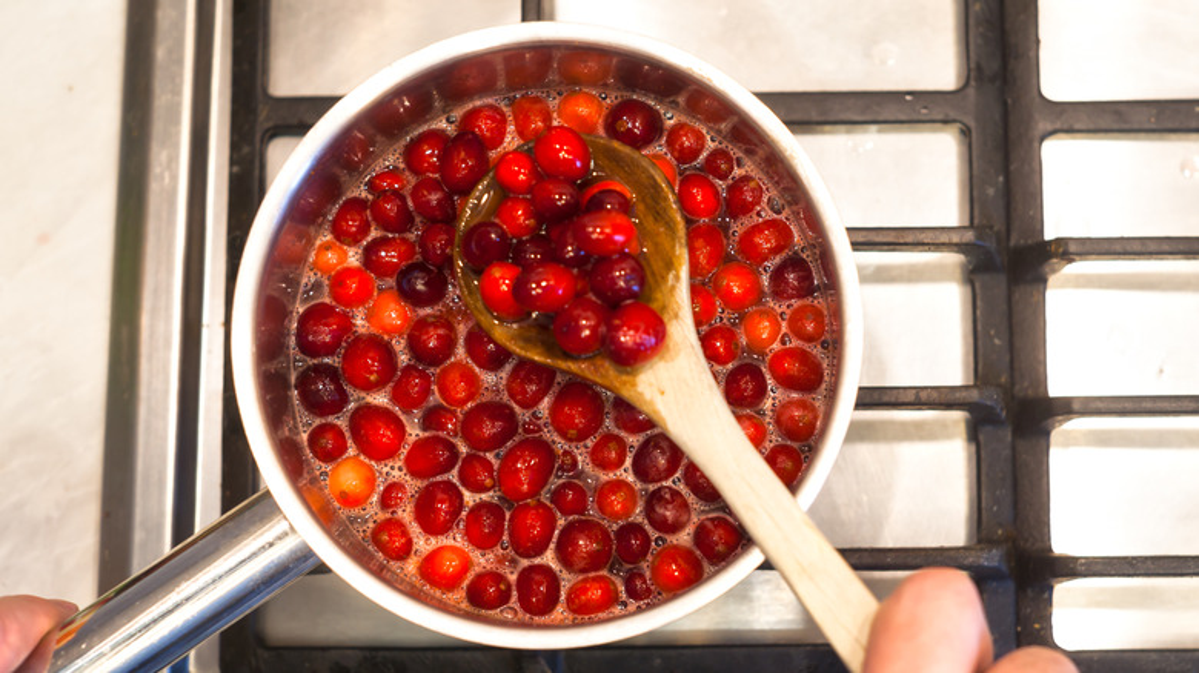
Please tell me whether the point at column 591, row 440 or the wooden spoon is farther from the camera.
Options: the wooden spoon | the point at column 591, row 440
the point at column 591, row 440

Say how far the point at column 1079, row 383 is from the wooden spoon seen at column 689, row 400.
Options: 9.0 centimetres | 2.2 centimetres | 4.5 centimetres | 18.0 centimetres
18.0 centimetres

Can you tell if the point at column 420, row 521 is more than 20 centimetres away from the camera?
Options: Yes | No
Yes

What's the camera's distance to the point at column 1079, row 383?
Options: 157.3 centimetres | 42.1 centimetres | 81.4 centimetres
42.1 centimetres

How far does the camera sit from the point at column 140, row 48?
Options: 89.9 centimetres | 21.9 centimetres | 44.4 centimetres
44.4 centimetres

